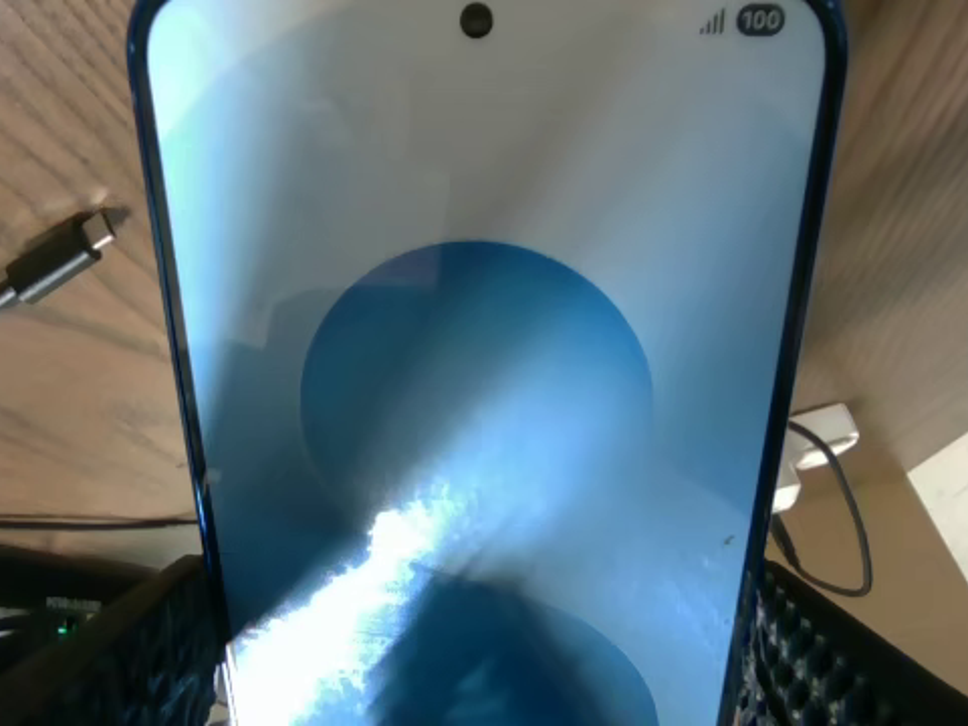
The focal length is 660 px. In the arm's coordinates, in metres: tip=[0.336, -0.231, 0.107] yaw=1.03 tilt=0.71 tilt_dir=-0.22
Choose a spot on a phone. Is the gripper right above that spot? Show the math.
Phone: pixel (489, 190)
Where the gripper would land: (480, 595)
Error right in the image ≈ 0.011 m
Error up in the image ≈ 0.044 m
Image right, in the arm's axes = (cos(yaw), sin(yaw)) = (cos(1.03), sin(1.03)) = (0.515, 0.857)
Image up, in the arm's axes = (-sin(yaw), cos(yaw)) = (-0.857, 0.515)
Move = error right × image right + error up × image up = 0.011 × (0.515, 0.857) + 0.044 × (-0.857, 0.515) = (-0.032, 0.032) m
Goal = tip + move = (0.336, -0.231) + (-0.032, 0.032) = (0.304, -0.199) m
Length of the move = √((-0.032)² + 0.032²) = 0.045 m
Lined up (within 0.02 m)? 0.045 ≥ 0.02, so no
